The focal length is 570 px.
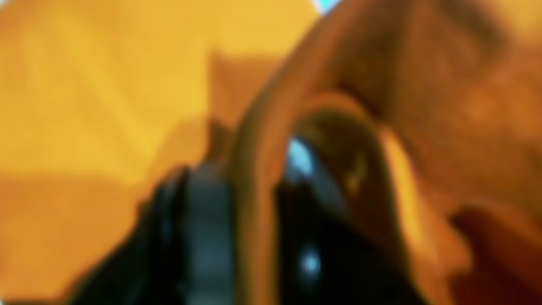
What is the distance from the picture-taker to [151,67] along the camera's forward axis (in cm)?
18.3

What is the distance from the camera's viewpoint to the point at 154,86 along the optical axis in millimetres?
184

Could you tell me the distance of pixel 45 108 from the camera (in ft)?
0.58

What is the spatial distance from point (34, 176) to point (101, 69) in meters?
0.04

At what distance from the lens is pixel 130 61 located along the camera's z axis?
0.595 feet

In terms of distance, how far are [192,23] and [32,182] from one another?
7.1 centimetres

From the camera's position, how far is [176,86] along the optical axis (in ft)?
0.61

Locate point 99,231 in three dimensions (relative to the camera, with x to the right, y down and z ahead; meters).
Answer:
(-0.057, 0.026, 0.183)

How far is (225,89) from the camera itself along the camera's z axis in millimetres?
190

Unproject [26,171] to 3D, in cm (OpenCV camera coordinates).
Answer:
(-7.7, 0.6, 17.6)

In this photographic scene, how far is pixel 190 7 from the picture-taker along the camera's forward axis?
0.18 m

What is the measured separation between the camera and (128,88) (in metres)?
0.18

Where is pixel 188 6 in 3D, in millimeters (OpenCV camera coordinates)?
(-26, -45, 185)

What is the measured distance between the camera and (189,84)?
0.19 m
